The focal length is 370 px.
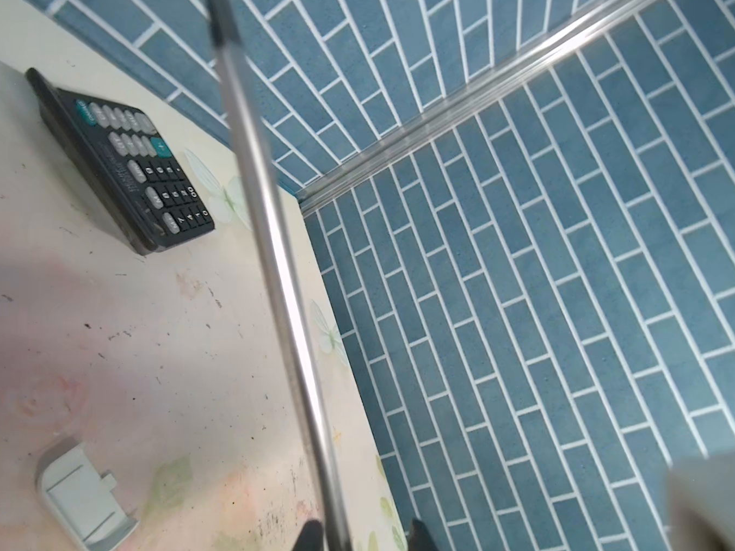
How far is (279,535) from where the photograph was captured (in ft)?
0.996

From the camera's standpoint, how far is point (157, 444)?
0.242 m

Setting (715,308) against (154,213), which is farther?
(715,308)

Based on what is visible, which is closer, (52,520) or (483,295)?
(52,520)

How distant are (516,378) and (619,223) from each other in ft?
0.850

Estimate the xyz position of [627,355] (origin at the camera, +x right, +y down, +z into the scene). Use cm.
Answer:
(37.1, 10.9, 51.9)

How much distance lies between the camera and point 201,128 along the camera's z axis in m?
0.480

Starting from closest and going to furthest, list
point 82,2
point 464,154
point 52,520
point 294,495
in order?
point 52,520, point 294,495, point 82,2, point 464,154

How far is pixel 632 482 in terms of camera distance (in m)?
0.488

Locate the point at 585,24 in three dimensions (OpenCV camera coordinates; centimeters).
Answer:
(32.5, -34.4, 60.1)

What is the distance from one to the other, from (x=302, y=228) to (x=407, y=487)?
0.459 metres

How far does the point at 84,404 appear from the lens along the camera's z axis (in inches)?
8.43

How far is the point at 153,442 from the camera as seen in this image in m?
0.241

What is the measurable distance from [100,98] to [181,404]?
0.242 m

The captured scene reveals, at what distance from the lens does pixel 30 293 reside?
0.217 m

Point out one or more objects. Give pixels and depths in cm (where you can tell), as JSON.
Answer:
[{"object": "long steel shaft", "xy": [271, 249]}, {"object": "loose white battery cover", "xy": [86, 498], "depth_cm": 19.0}]

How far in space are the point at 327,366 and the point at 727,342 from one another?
0.537 m

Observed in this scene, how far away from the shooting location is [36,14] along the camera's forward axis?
0.323m
